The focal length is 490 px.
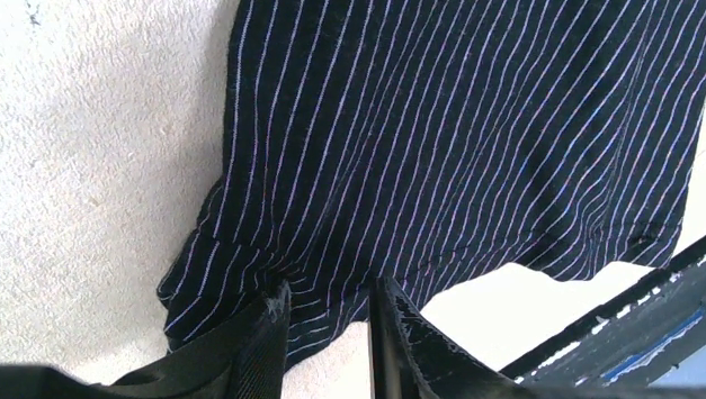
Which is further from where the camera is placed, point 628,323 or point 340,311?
point 628,323

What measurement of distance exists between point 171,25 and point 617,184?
164 millimetres

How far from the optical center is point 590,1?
14.2cm

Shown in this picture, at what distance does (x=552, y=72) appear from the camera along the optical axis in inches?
5.91

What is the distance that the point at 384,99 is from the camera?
13.1cm

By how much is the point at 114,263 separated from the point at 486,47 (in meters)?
0.117

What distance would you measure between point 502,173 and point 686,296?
231mm

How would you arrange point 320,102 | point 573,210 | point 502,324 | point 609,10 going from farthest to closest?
1. point 502,324
2. point 573,210
3. point 609,10
4. point 320,102

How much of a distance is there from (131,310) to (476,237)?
0.371ft

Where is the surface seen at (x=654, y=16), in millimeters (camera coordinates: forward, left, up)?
(155, -99, 60)

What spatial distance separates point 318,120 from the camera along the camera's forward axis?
0.411ft

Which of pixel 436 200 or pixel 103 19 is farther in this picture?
pixel 436 200

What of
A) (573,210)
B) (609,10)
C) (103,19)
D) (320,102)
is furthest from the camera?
(573,210)

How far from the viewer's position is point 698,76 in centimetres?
17.4

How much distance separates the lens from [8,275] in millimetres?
114

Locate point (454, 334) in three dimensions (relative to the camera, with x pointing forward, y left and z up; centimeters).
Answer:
(21.1, -4.5, -5.9)

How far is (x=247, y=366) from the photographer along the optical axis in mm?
81

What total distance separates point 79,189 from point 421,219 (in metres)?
0.096

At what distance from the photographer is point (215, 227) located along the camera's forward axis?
127mm

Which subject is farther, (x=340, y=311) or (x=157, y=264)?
(x=340, y=311)

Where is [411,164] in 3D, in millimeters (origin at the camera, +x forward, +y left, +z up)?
(145, -18, 10)

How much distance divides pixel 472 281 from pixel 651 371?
0.228 meters

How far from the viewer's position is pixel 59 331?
0.127 meters
